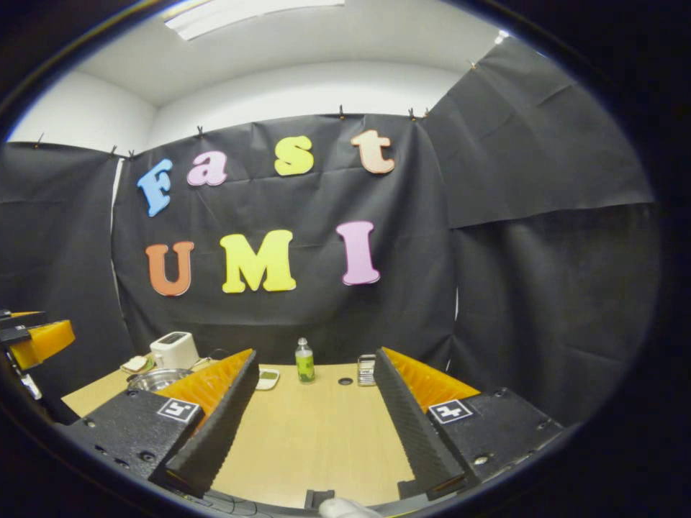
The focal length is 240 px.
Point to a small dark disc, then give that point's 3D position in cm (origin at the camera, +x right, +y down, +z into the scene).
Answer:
(345, 381), at (1.5, 50.4, 72.8)

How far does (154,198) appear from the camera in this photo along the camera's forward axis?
3.053 ft

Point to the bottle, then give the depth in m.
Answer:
(304,362), 0.701 m

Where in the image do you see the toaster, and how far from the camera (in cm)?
[174, 350], 63.2 cm

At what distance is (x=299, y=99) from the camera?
1.08 meters

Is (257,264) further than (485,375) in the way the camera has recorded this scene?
Yes

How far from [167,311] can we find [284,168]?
1036mm

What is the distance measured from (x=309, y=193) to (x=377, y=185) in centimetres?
32.7

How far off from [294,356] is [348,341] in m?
0.27

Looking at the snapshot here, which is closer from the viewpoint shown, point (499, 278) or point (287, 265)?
point (499, 278)

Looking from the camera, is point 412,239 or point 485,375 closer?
point 485,375

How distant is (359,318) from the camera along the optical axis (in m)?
1.00

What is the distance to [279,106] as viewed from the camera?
3.525 ft

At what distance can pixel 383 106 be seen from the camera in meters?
1.10

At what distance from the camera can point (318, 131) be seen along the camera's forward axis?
3.496 ft

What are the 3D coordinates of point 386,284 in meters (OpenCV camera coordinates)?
(0.185, 0.129, 1.022)

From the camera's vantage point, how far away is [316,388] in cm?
68.5

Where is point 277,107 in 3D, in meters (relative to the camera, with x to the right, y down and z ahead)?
(-0.374, -1.062, 1.073)

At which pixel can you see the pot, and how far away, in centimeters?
(159,379), 45.7 centimeters

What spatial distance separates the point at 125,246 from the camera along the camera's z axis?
872 mm

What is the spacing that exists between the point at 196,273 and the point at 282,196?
0.60 metres
